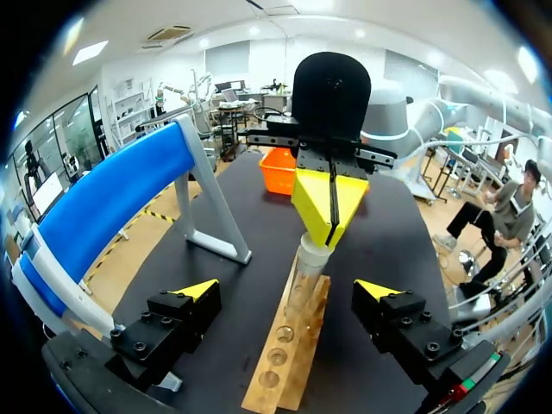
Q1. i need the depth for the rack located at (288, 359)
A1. From where the picture was taken, the rack located at (288, 359) is about 155 mm away.

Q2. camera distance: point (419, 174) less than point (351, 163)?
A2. Nope.

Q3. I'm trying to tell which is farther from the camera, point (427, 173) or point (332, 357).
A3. Of point (427, 173) and point (332, 357), the one sitting further away is point (427, 173).

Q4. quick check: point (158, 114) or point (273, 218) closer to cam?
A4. Looking at point (158, 114) and point (273, 218), what sits nearer the lens is point (273, 218).

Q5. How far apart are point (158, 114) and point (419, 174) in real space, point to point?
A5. The Euclidean distance from point (158, 114) to point (419, 174) measures 5651 mm.

